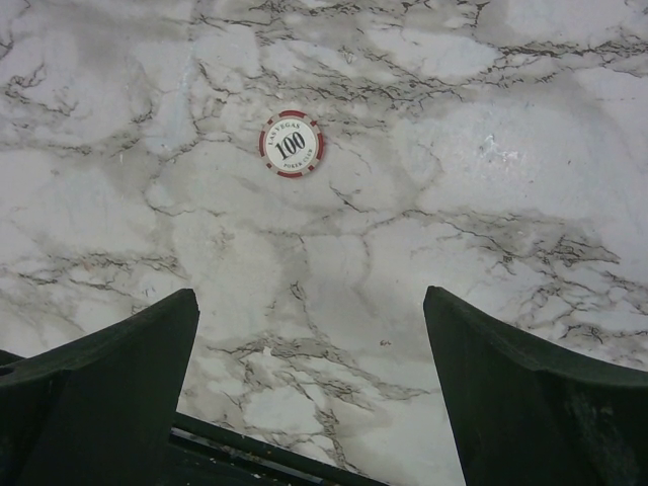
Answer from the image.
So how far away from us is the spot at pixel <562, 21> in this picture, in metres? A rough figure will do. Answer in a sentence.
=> Relative to the camera, the spot at pixel <562, 21> sits at a depth of 0.22 m.
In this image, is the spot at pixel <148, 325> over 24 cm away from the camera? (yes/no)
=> No.
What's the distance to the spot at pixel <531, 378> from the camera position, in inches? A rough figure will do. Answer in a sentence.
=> From the viewpoint of this photo, the spot at pixel <531, 378> is 3 in away.
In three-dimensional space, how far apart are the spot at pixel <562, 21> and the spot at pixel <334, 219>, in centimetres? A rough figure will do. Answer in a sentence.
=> The distance from the spot at pixel <562, 21> to the spot at pixel <334, 219> is 17 cm.
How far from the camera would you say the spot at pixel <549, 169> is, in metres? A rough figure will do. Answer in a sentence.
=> The camera is separated from the spot at pixel <549, 169> by 0.24 m.
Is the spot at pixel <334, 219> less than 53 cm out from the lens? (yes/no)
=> Yes.
